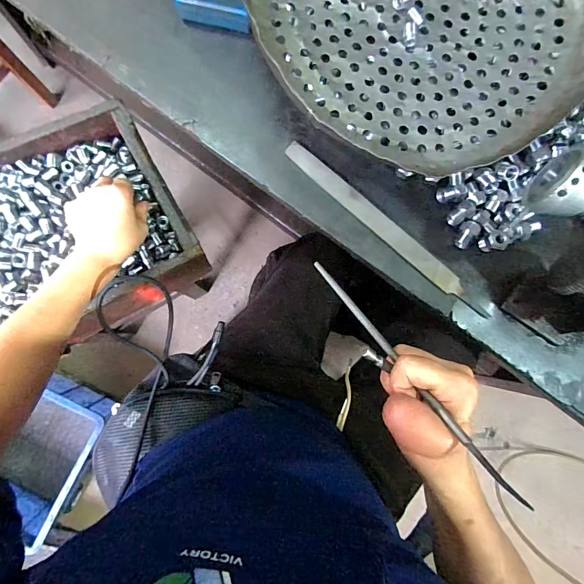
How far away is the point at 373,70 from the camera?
39.4 cm

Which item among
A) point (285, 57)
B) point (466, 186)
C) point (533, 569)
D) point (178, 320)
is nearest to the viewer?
point (285, 57)

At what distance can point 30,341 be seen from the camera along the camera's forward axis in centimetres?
32.9

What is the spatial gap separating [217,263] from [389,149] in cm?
69.5

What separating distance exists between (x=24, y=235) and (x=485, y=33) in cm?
60.0

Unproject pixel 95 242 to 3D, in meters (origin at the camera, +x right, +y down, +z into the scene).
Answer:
(-0.216, -0.055, 0.398)

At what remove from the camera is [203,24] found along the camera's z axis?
0.421 m

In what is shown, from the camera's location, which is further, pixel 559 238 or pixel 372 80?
pixel 559 238

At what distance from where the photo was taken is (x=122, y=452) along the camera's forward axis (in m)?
0.440

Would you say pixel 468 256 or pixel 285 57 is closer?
pixel 285 57

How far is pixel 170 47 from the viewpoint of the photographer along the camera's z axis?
0.428m

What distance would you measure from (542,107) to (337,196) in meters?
0.235

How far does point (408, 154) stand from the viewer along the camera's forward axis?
38.2cm

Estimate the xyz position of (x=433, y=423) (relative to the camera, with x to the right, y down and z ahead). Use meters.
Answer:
(0.093, 0.087, 0.246)

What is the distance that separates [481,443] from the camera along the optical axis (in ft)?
3.364

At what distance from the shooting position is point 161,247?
49.8 cm

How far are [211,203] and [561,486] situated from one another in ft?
4.111

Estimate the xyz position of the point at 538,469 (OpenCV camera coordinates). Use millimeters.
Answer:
(671, 483, 1021)

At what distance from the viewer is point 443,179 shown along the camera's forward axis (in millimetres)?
426

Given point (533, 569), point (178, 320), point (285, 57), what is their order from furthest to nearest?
point (533, 569), point (178, 320), point (285, 57)

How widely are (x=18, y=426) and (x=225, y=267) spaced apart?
2.314ft

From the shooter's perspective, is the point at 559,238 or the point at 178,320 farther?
the point at 178,320

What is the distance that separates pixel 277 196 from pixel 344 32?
0.628 feet
